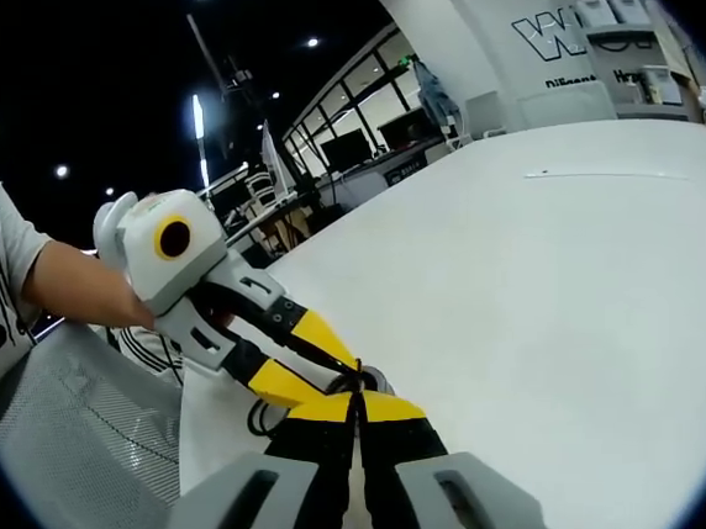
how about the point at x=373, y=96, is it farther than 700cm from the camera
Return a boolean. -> false
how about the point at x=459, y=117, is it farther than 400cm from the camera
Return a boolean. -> false
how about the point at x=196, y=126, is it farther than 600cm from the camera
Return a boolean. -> false
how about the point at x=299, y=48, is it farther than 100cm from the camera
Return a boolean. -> true
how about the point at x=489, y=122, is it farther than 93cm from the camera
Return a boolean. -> true
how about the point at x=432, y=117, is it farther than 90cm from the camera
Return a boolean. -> true
